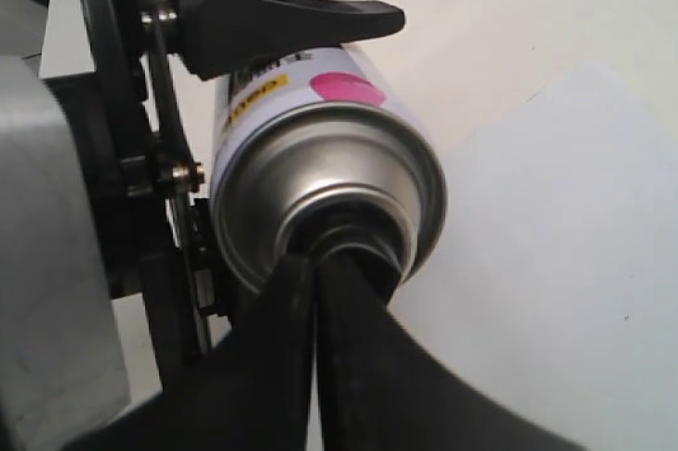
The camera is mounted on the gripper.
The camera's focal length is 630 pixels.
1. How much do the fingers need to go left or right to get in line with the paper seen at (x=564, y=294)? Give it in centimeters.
About 10 centimeters to the right, I think.
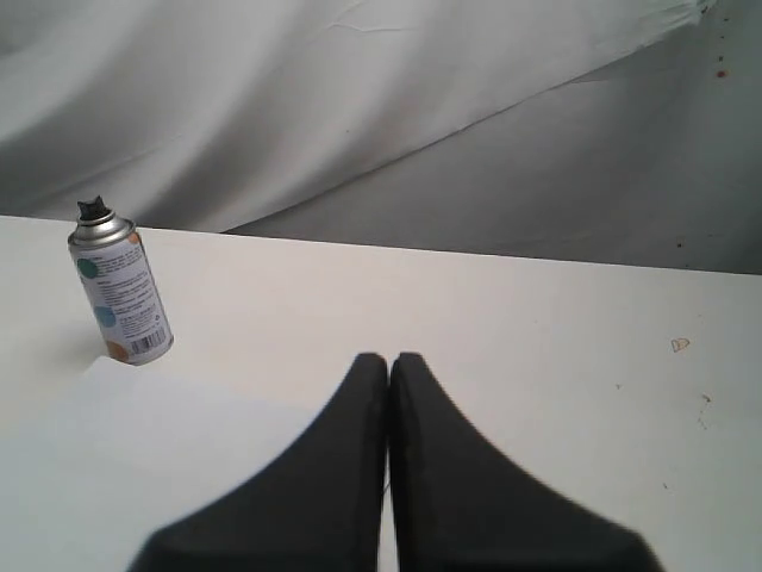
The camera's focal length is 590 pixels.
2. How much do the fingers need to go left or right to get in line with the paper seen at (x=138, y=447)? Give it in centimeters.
About 19 centimeters to the left, I think.
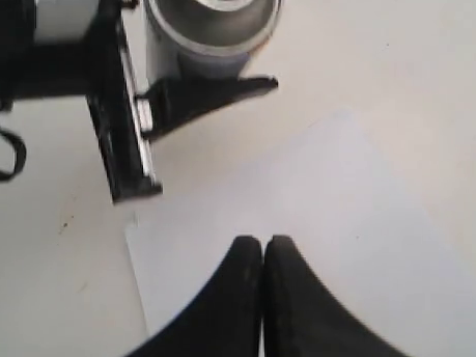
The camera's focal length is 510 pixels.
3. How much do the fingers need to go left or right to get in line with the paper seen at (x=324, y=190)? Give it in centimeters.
About 6 centimeters to the right, I think.
